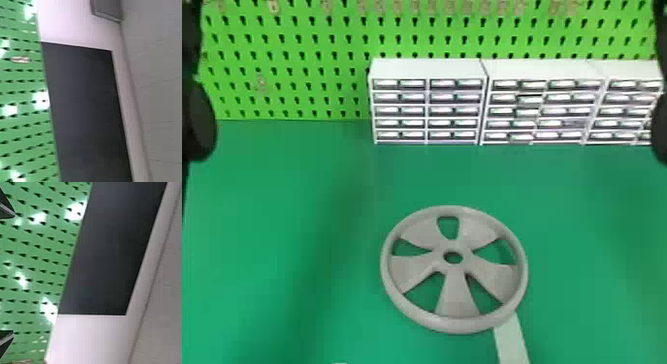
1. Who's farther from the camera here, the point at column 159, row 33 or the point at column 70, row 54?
The point at column 159, row 33
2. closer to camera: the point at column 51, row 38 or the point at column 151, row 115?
The point at column 51, row 38
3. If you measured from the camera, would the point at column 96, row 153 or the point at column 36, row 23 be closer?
The point at column 36, row 23
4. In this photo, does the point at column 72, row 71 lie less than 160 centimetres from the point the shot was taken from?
Yep
